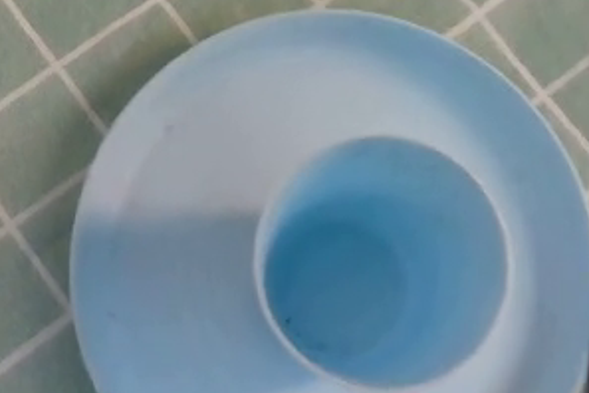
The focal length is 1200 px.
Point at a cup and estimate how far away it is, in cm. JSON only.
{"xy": [379, 264], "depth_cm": 47.0}
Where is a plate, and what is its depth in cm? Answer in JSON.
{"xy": [161, 253], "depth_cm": 47.5}
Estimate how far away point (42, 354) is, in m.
0.472
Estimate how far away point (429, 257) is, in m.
0.465
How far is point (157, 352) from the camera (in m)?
0.461
